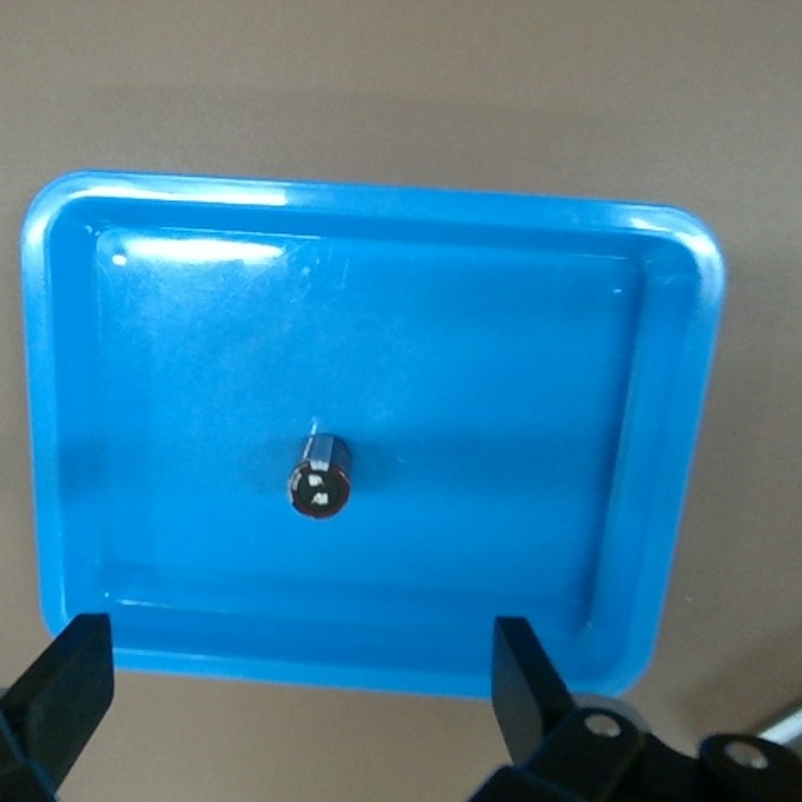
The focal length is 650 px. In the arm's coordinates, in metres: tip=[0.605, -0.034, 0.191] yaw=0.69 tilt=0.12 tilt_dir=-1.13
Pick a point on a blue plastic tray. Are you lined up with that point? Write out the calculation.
Blue plastic tray: pixel (502, 351)
Where the gripper would land: (330, 476)
Offset right in the image ≈ 0.090 m
Offset up in the image ≈ 0.054 m
Image right, in the arm's axes = (cos(yaw), sin(yaw)) = (cos(0.69), sin(0.69)) = (0.771, 0.637)
Image up, in the arm's axes = (-sin(yaw), cos(yaw)) = (-0.637, 0.771)
Move = offset right × image right + offset up × image up = 0.090 × (0.771, 0.637) + 0.054 × (-0.637, 0.771) = (0.035, 0.099) m
Target = tip + move = (0.605, -0.034) + (0.035, 0.099) = (0.640, 0.065) m
Distance to move = √(0.035² + 0.099²) = 0.105 m
Lined up (within 0.02 m)? 0.105 ≥ 0.02, so no
